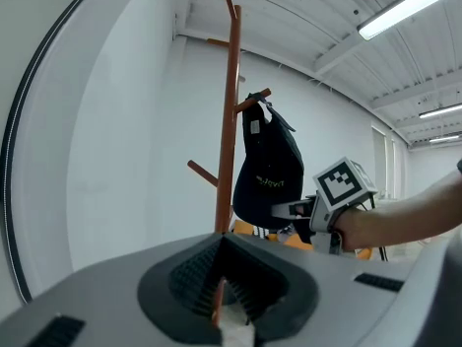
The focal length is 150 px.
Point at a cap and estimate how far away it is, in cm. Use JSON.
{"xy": [266, 172], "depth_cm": 31.2}
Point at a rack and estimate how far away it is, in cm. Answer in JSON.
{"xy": [227, 127], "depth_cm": 30.3}
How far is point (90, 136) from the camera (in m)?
0.353
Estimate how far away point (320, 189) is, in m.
0.206
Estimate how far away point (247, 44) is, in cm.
138.7
